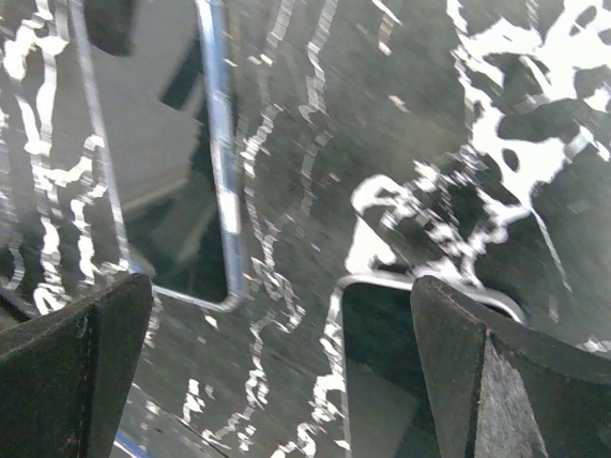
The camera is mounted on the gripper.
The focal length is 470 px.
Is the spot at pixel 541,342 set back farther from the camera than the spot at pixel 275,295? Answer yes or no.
no
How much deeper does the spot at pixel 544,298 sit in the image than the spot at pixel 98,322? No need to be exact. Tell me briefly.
About 0.05 m.
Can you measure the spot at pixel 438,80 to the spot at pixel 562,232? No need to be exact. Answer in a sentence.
It comes to 0.06 m.
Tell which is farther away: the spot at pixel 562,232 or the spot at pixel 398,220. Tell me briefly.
the spot at pixel 398,220
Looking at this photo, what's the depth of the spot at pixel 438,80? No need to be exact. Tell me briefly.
0.15 m, roughly.
